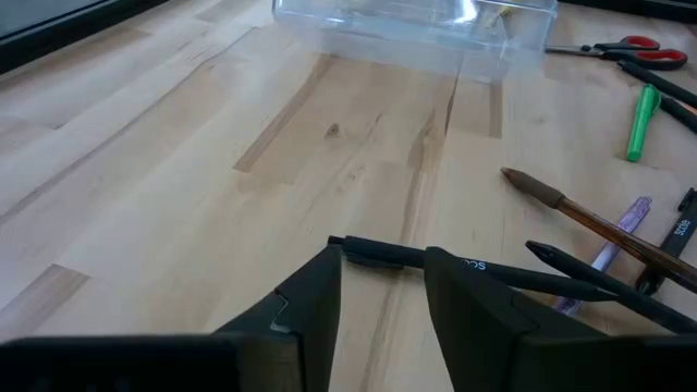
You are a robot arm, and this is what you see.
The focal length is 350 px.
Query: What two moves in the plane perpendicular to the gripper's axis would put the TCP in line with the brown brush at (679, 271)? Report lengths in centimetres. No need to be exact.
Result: The gripper should go 16 centimetres to the right and 4 centimetres down.
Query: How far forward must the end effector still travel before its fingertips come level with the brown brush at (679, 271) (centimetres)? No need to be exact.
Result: 6 centimetres.
